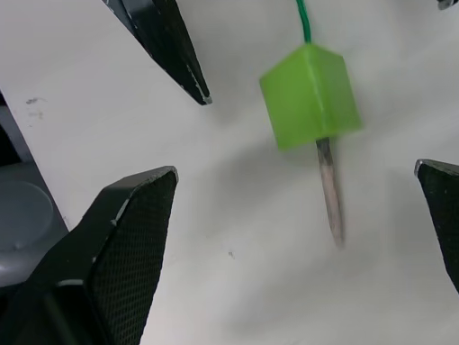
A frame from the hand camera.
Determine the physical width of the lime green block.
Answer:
The span of the lime green block from edge to edge is 31 mm.
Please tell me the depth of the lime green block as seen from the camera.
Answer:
In this image, the depth of the lime green block is roughly 119 mm.
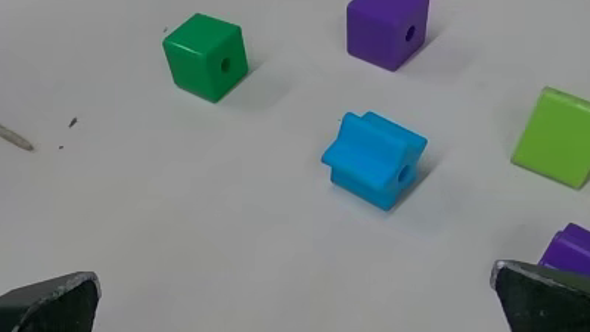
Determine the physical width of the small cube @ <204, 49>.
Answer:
The span of the small cube @ <204, 49> from edge to edge is 43 mm.
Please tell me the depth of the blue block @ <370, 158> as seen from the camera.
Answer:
In this image, the depth of the blue block @ <370, 158> is roughly 232 mm.
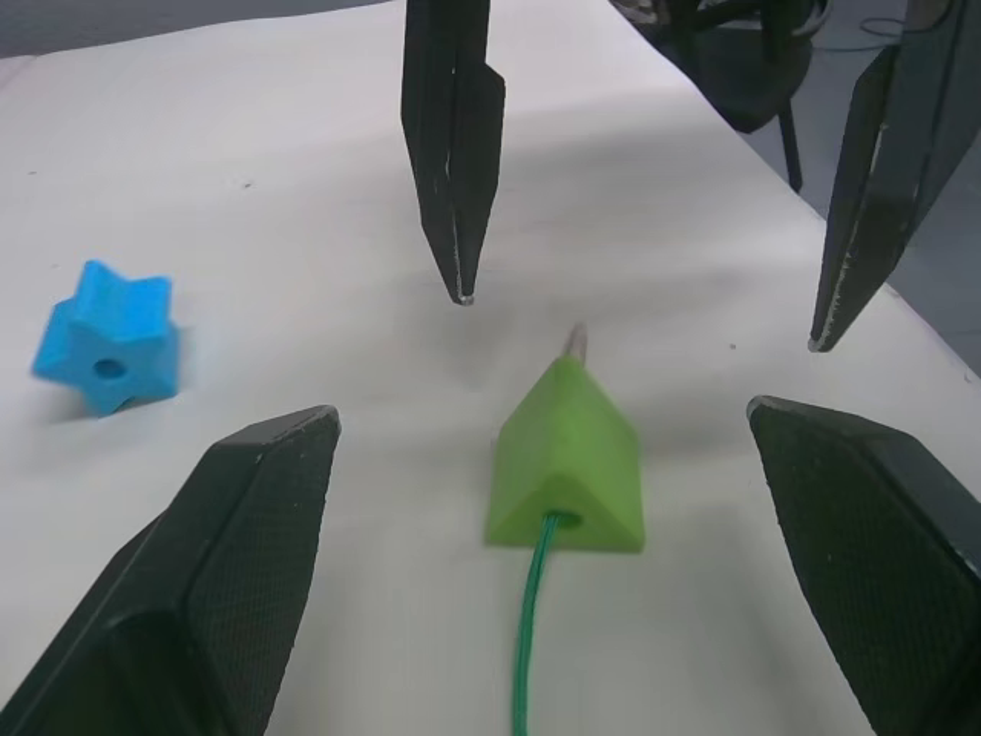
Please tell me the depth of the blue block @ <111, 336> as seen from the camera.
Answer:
In this image, the depth of the blue block @ <111, 336> is roughly 151 mm.
